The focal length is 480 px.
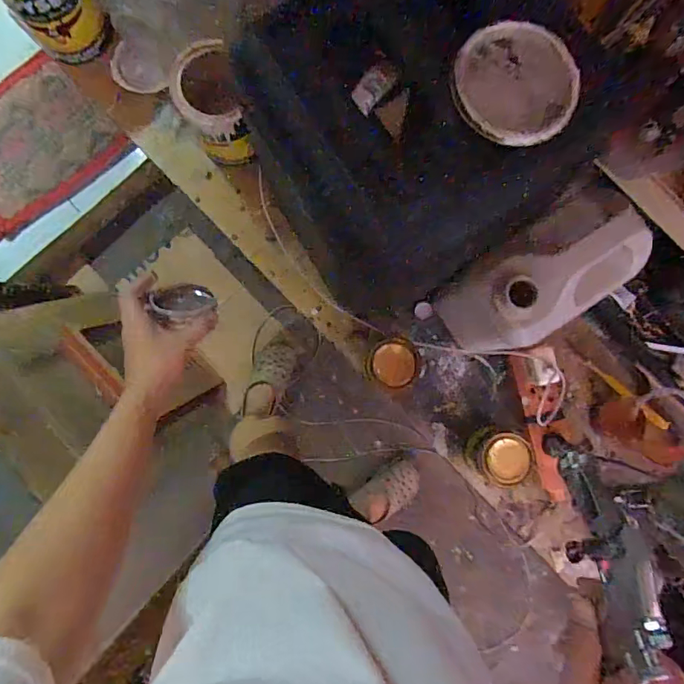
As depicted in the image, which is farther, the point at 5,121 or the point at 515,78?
the point at 5,121

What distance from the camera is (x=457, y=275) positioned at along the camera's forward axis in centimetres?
67.3

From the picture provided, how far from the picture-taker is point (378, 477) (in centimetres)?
129.0

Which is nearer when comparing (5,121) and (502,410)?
(502,410)

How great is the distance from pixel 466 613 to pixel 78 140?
1.623 meters

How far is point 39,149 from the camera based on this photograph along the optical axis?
4.249ft

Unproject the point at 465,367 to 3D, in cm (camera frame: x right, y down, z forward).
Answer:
(17.5, 3.7, 68.8)

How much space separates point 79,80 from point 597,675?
1.538 meters

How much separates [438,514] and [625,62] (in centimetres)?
110.0

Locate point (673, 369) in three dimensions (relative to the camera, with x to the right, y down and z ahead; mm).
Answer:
(465, 38, 678)

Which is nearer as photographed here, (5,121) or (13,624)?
(13,624)

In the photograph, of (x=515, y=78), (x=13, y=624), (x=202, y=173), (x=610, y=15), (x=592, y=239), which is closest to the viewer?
(x=13, y=624)

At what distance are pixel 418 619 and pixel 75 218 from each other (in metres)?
1.333

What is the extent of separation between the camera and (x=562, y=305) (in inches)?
19.17

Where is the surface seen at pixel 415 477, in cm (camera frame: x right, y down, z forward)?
(20.1, 36.9, 131.5)

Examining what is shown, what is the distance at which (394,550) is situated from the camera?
0.529 metres

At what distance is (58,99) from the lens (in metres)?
1.272

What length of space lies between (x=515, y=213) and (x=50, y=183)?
4.091ft

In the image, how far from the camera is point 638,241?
0.480 metres

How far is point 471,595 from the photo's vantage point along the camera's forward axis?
4.221ft

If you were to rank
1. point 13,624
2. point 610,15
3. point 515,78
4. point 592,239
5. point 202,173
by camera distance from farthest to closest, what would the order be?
point 202,173, point 610,15, point 592,239, point 515,78, point 13,624

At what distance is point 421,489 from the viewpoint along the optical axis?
1.322m

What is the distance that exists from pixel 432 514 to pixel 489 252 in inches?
34.90
